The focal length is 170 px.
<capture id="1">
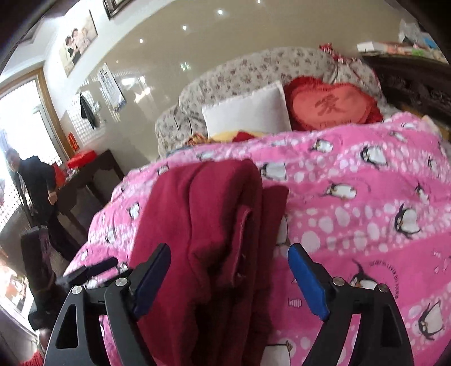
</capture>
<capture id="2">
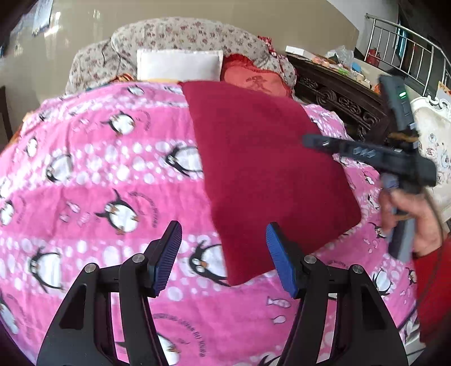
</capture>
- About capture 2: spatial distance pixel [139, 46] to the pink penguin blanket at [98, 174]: 30.7in
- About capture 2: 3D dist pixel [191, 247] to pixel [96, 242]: 4.0in
